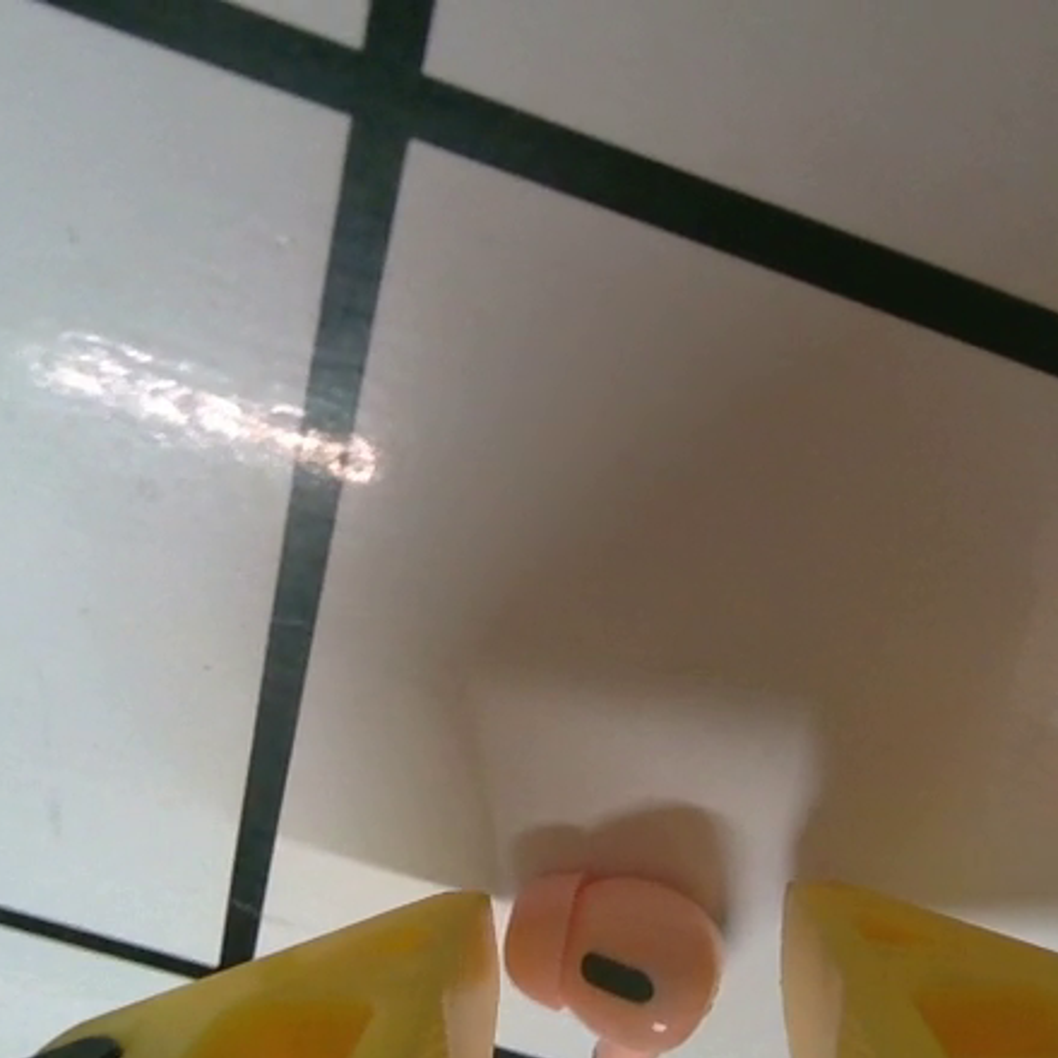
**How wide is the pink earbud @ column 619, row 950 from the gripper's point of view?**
0.8 in

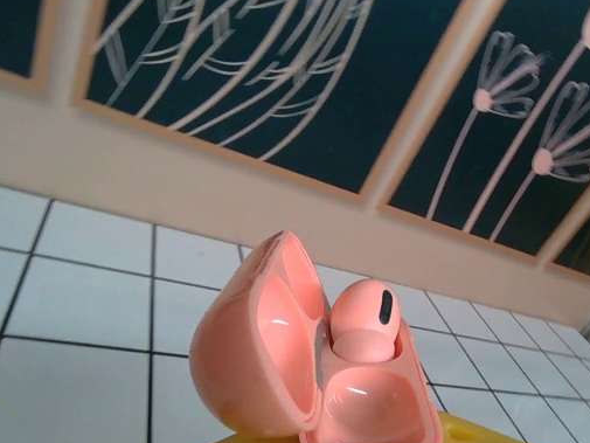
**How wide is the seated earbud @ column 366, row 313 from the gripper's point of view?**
0.6 in

